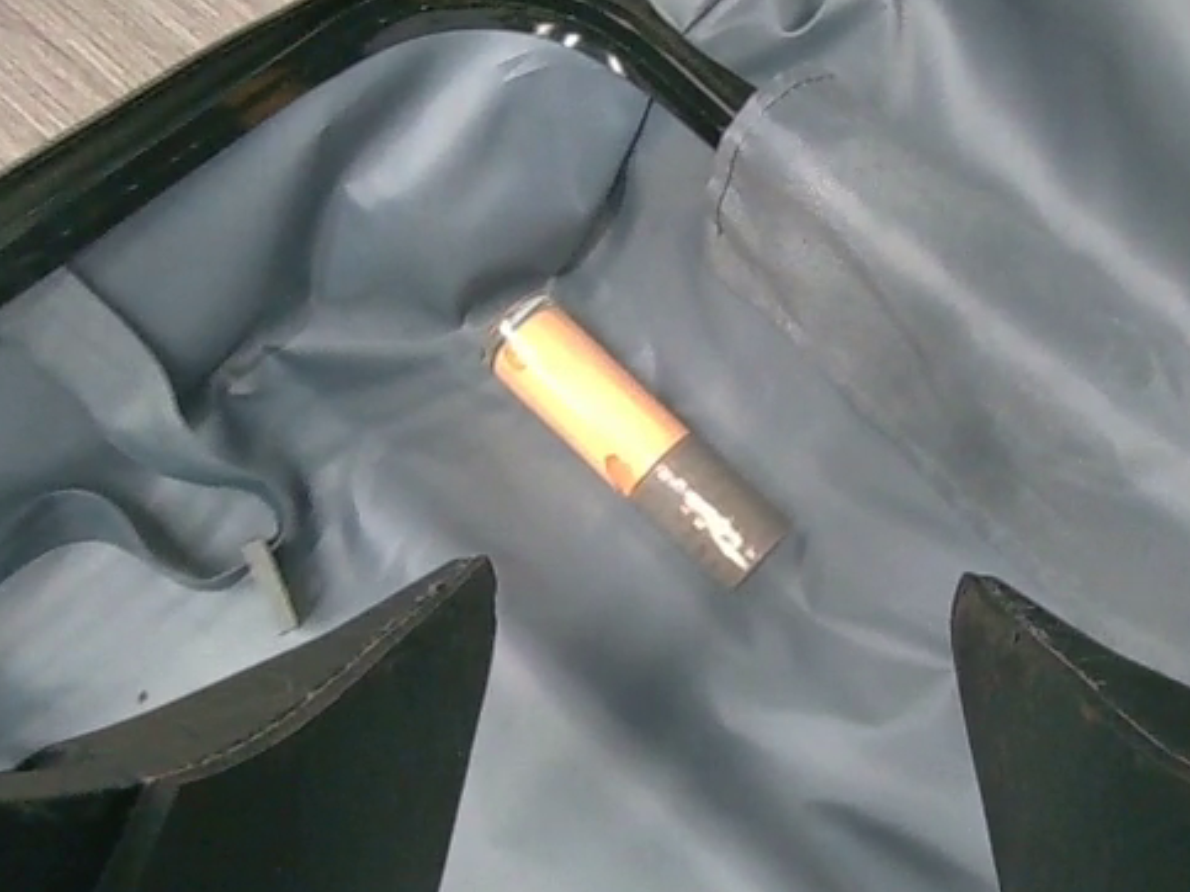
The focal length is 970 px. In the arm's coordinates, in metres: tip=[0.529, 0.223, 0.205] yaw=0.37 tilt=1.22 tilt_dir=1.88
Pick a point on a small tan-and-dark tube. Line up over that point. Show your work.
Small tan-and-dark tube: pixel (639, 447)
Where the gripper would land: (650, 699)
Error right in the picture ≈ -0.006 m
Error up in the picture ≈ 0.078 m
Picture right, in the arm's axes = (cos(yaw), sin(yaw)) = (cos(0.37), sin(0.37)) = (0.932, 0.362)
Picture up, in the arm's axes = (-sin(yaw), cos(yaw)) = (-0.362, 0.932)
Move = error right × picture right + error up × picture up = -0.006 × (0.932, 0.362) + 0.078 × (-0.362, 0.932) = (-0.034, 0.071) m
Target = tip + move = (0.529, 0.223) + (-0.034, 0.071) = (0.495, 0.294) m
Length of the move = √((-0.034)² + 0.071²) = 0.079 m
Lined up already (within 0.02 m)? 0.079 ≥ 0.02, so no
